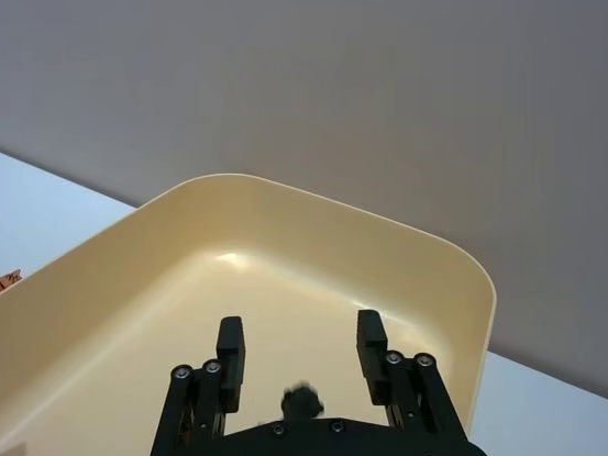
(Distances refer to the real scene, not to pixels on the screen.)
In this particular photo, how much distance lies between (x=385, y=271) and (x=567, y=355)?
0.132 metres

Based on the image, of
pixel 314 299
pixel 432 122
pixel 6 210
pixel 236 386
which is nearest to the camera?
pixel 236 386

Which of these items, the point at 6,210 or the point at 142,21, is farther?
the point at 6,210

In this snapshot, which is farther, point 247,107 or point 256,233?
point 256,233

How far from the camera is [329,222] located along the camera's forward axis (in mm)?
320

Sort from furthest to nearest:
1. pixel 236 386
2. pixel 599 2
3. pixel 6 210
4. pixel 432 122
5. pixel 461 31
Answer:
1. pixel 6 210
2. pixel 432 122
3. pixel 461 31
4. pixel 599 2
5. pixel 236 386

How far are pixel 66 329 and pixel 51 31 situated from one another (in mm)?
268

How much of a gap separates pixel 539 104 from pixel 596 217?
0.227 ft

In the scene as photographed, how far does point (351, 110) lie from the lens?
0.273 meters

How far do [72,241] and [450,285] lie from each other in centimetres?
34.5

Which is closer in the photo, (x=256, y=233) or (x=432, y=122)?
(x=432, y=122)

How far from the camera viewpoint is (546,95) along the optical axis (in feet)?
0.706

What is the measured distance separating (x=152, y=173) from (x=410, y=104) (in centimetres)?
26.5

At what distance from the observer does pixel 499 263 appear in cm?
27.9

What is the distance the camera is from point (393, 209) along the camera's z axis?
29.8cm

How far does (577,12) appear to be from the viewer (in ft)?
0.632

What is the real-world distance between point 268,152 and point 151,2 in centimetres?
13.3

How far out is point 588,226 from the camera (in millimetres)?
239

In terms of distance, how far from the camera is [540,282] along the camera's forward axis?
10.71 inches

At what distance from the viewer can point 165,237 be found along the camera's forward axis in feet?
1.049

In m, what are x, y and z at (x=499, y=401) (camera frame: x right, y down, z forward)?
(0.126, 0.112, 0.277)

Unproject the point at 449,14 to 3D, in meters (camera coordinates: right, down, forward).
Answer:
(0.072, -0.106, 0.217)

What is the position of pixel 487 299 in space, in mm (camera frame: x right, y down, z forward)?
(109, 43, 260)
